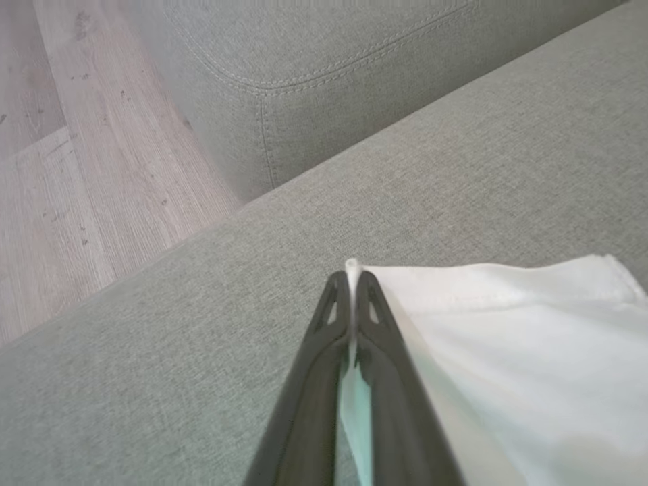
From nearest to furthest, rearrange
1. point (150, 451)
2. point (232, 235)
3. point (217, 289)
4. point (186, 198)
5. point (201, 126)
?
1. point (150, 451)
2. point (217, 289)
3. point (232, 235)
4. point (201, 126)
5. point (186, 198)

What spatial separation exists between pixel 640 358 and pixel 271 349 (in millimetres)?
138

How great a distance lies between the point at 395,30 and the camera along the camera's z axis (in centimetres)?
26.6

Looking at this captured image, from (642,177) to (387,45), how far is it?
0.206 m

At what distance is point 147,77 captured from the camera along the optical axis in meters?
0.806

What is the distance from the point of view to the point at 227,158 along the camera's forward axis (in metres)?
0.324

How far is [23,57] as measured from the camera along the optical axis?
0.926 m

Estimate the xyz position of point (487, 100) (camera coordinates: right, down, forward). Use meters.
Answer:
(0.100, -0.088, 0.195)

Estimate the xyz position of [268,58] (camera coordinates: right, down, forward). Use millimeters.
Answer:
(-42, -144, 265)

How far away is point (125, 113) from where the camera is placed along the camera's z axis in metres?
0.765

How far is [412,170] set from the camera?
17.4cm

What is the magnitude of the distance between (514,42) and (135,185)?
0.667m

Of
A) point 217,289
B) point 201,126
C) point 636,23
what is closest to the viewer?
point 217,289

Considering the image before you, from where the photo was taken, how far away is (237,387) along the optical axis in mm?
133

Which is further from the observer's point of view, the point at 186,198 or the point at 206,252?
the point at 186,198

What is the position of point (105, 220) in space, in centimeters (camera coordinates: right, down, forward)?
(-40.9, -4.2, 64.8)

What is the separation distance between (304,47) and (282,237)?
0.175 meters

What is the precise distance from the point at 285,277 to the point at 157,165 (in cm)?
63.9

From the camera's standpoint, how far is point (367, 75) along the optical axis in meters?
0.269

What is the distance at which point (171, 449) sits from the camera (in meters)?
0.127

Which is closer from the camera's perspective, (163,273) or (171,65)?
(163,273)

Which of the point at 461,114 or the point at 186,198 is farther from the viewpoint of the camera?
the point at 186,198

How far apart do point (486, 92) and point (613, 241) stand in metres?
0.122
